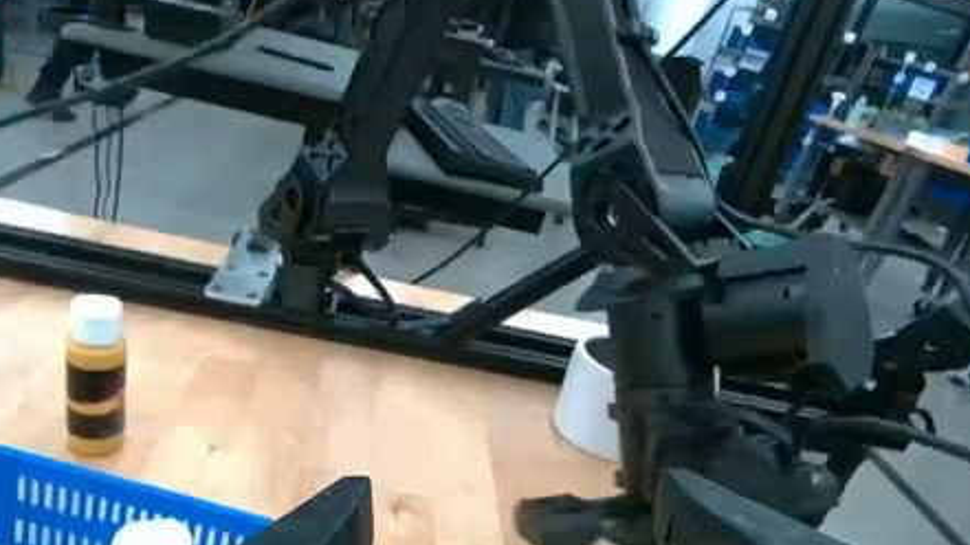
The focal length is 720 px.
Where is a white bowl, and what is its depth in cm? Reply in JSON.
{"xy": [583, 398], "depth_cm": 58.9}
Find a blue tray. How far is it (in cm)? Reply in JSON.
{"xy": [25, 528], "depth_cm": 36.4}
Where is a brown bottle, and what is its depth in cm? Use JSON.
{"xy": [95, 374], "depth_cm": 41.9}
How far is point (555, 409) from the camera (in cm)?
62.6
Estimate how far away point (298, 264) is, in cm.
64.1
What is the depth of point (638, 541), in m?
0.387
